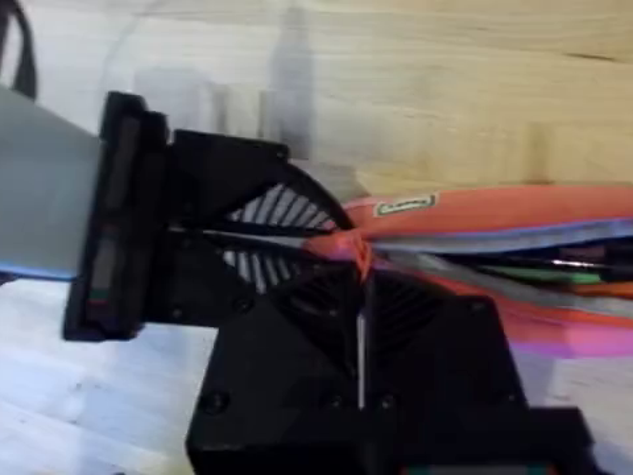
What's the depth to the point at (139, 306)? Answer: About 20.6 cm from the camera.
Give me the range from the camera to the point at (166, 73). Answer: It's 37.6 cm away.
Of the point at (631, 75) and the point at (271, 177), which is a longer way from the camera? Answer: The point at (631, 75) is further.
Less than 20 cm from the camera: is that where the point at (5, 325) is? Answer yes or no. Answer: No
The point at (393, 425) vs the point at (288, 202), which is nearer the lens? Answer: That's the point at (393, 425).
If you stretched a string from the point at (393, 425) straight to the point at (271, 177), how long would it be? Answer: Around 14.6 cm, point to point.
